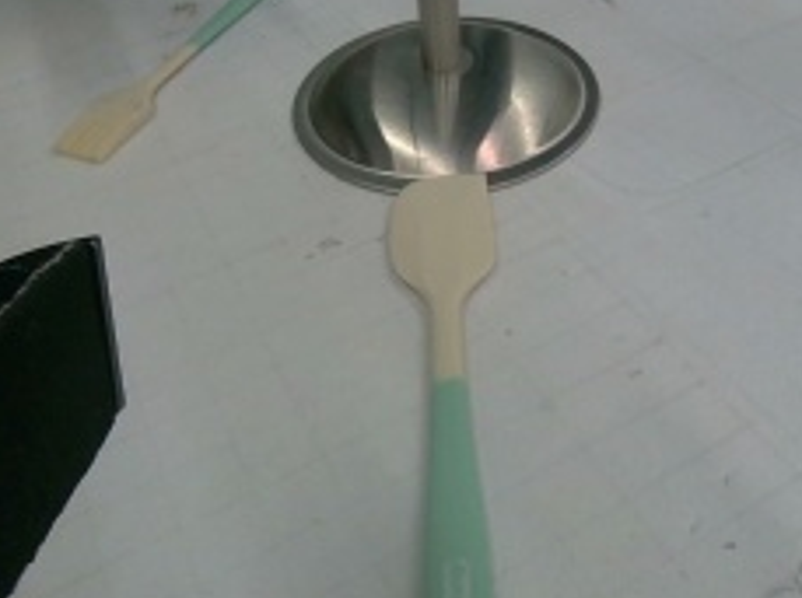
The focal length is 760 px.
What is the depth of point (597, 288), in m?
0.27
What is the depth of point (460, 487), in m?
0.22
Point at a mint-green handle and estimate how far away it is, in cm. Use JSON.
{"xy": [453, 564], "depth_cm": 20.3}
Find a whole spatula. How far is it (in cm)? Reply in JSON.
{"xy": [439, 211], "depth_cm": 30.7}
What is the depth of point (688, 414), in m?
0.23
